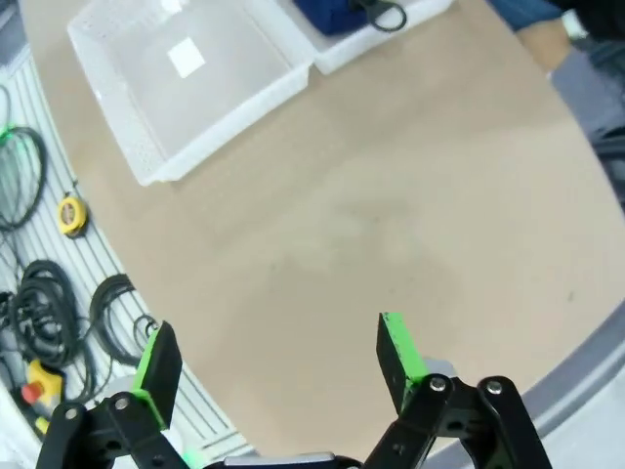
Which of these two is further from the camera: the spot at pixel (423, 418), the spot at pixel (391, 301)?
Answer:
spot at pixel (391, 301)
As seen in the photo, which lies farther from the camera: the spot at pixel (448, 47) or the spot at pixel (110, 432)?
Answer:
spot at pixel (448, 47)
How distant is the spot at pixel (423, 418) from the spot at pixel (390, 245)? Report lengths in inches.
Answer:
11.8
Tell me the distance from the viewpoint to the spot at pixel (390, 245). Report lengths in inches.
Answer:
14.8
